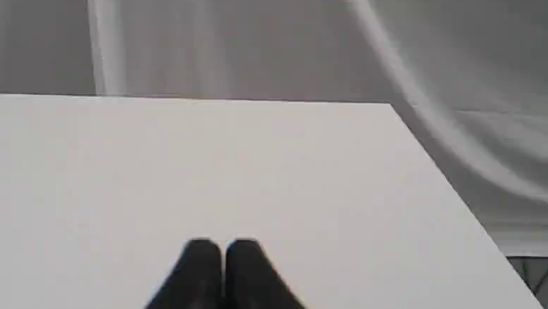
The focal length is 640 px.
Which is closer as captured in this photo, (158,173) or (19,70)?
(158,173)

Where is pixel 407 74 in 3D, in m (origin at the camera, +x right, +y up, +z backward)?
(0.300, 0.180, -1.480)

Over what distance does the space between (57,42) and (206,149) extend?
88.3cm

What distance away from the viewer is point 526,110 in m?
1.565

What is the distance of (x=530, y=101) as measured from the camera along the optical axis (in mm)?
1556

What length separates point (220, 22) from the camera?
135.6 centimetres

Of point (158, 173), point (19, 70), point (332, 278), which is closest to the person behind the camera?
point (332, 278)

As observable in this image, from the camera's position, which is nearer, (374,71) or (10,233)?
(10,233)

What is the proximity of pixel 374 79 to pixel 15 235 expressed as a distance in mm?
1121

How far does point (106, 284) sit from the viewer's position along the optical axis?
41.4 cm

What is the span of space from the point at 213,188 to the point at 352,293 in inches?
6.02

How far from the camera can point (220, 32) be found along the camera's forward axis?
136.5 cm

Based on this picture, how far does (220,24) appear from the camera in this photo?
4.458ft

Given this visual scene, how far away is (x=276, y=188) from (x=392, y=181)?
10.3 centimetres

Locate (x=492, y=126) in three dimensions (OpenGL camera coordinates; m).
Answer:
(0.511, 0.067, -1.569)

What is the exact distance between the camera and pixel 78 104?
25.60 inches

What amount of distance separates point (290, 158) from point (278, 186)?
0.051 m

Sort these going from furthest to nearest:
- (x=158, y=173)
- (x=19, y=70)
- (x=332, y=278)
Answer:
(x=19, y=70), (x=158, y=173), (x=332, y=278)

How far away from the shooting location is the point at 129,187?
518 millimetres

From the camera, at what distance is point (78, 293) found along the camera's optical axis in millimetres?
406

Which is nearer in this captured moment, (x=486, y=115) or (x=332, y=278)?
(x=332, y=278)

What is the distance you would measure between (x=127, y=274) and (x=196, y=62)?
999mm

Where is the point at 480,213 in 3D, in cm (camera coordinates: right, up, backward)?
(51.3, -14.6, -167.3)
